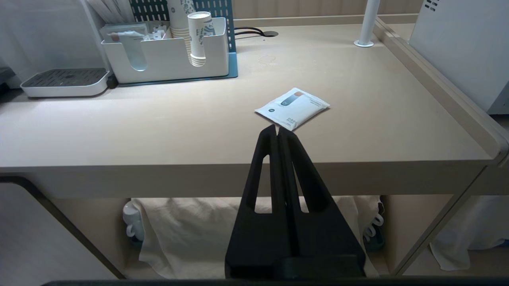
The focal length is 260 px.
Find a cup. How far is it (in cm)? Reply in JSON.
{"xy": [199, 18], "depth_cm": 58.3}
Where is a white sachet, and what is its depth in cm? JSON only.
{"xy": [297, 105], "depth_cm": 54.8}
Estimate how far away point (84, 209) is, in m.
0.641
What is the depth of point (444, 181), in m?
0.468
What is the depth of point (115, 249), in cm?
76.8
